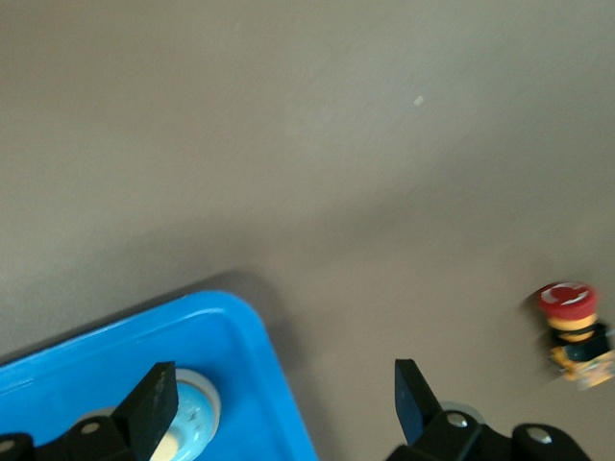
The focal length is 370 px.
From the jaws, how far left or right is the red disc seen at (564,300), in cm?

20.6 cm to the right

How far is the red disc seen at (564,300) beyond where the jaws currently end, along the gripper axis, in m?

0.115 m

